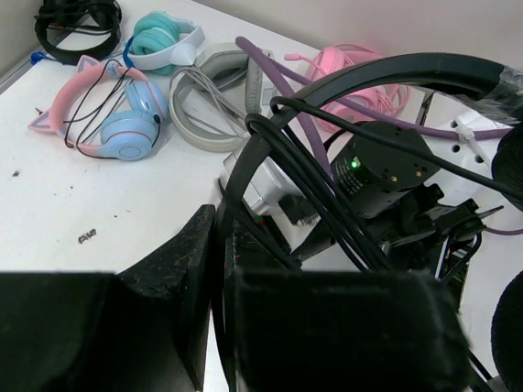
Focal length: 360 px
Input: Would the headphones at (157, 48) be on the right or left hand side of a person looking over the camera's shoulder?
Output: Left.
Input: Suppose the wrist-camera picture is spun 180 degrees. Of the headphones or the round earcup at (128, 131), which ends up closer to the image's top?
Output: The round earcup.
